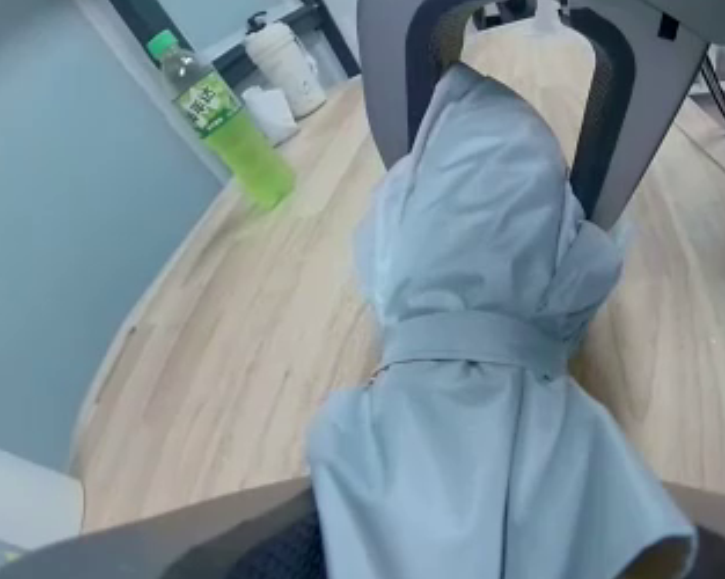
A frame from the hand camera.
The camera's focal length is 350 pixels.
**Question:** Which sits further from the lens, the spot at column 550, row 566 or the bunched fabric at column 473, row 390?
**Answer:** The bunched fabric at column 473, row 390.

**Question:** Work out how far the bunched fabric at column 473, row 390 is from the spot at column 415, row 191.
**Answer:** 75 millimetres.

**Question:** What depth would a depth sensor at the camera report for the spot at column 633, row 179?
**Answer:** 103 millimetres.

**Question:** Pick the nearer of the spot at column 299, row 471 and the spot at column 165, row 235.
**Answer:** The spot at column 299, row 471.

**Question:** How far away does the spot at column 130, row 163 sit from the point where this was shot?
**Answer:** 861 millimetres.

